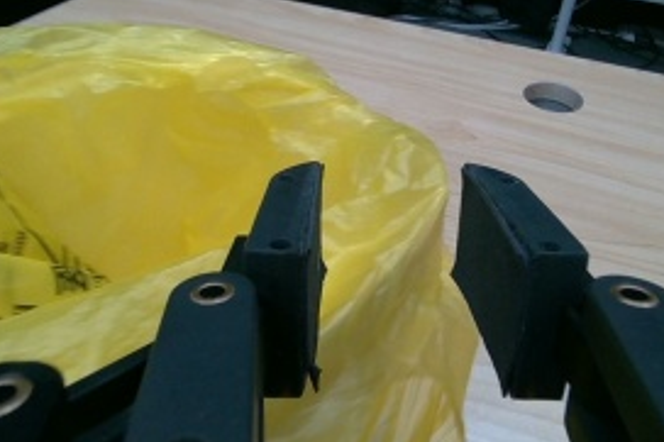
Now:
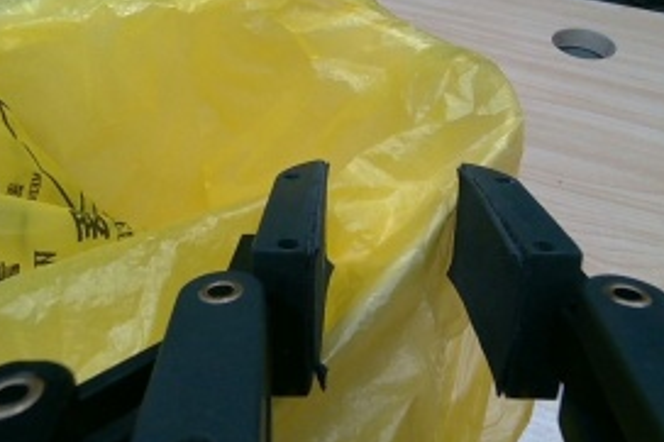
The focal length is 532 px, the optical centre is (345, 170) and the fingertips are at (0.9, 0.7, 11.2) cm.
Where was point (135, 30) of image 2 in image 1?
[111, 103]
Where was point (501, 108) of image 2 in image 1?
[432, 184]
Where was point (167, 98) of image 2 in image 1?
[144, 162]
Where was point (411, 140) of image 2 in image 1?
[352, 209]
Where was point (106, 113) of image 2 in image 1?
[89, 175]
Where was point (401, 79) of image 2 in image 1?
[349, 151]
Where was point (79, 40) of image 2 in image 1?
[61, 112]
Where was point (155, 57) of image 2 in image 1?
[134, 125]
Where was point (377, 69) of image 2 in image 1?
[328, 140]
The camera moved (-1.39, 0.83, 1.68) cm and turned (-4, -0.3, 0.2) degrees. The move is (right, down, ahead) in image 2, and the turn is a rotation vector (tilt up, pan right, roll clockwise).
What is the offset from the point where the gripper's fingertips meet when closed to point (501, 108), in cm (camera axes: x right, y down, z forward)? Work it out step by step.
In image 1: (432, 184)
Lens distortion: small
Without the rotation = (432, 184) rotated by (4, 0.3, -0.2) degrees = (435, 147)
Disparity in x = 435 - 501 = -66 px
Pixels from centre = 435 - 345 = 90 px
Depth = (focal length * move right - pixels from centre * move ahead) / disparity = (532 * (-1.39) - 90 * 1.68) / (-66) = (-739.48 - 151.2) / (-66) = -890.68 / (-66) = 13.5 cm
Right of the camera = (x - centre x) * depth / focal length = (501 - 345) * 13.5 / 532 = 4.0 cm
Down from the camera = (y - centre y) * depth / focal length = (108 - 170) * 13.5 / 532 = -1.6 cm
Offset = (right, down, depth) - fingertips = (4.0, -1.6, 13.5) - (0.9, 0.7, 11.2) = (3.1, -2.3, 2.3) cm
Between the fingers? no
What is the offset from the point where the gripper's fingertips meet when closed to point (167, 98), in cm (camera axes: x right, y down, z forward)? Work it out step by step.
In image 1: (144, 162)
Lens distortion: small
Without the rotation = (144, 162) rotated by (4, 0.3, -0.2) degrees = (146, 126)
Disparity in y = 126 - 98 = 28 px
Pixels from centre = 126 - 170 = -44 px
Depth = (focal length * move down - pixels from centre * move ahead) / disparity = (532 * 0.83 - (-44) * 1.68) / 28 = (441.56 - (-73.92)) / 28 = 515.48 / 28 = 18.4 cm
Right of the camera = (x - centre x) * depth / focal length = (167 - 345) * 18.4 / 532 = -6.2 cm
Down from the camera = (y - centre y) * depth / focal length = (98 - 170) * 18.4 / 532 = -2.5 cm
Offset = (right, down, depth) - fingertips = (-6.2, -2.5, 18.4) - (0.9, 0.7, 11.2) = (-7.1, -3.2, 7.2) cm
Between the fingers? no
